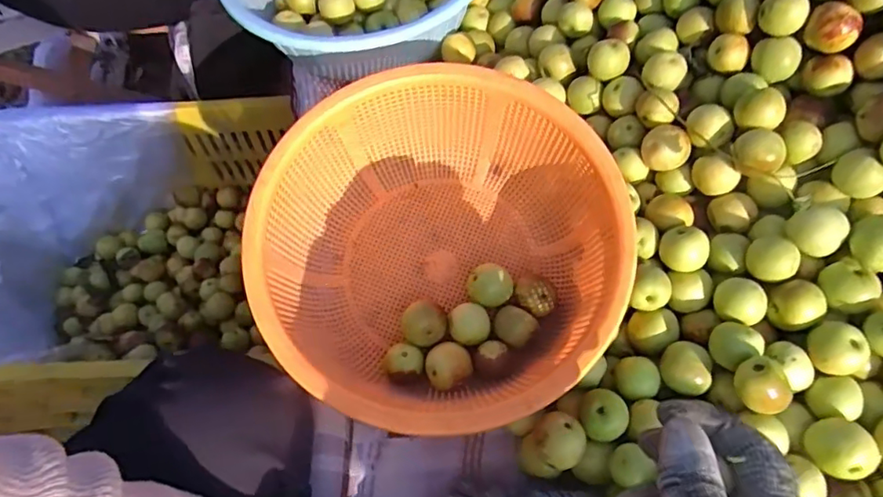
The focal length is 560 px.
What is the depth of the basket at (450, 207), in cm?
41.5
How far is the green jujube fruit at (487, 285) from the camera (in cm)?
44.3
